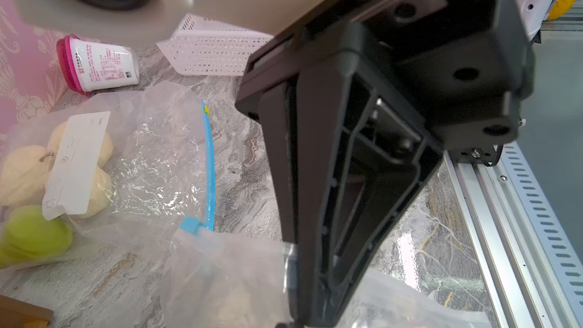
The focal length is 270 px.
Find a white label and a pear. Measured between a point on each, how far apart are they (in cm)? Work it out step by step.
White label: pixel (70, 182), depth ≈ 29.6 cm
Pear: pixel (36, 239), depth ≈ 30.8 cm
Difference across the image ≈ 7.9 cm
Depth difference = 30.8 − 29.6 = 1.2 cm
Total distance = √(difference across the image² + depth difference²) = √(7.9² + 1.2²) = 8.0 cm
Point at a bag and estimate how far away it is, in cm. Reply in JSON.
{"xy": [147, 185], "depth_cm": 41.9}
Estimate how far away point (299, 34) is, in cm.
9.8
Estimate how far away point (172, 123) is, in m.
0.492
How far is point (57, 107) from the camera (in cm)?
52.6
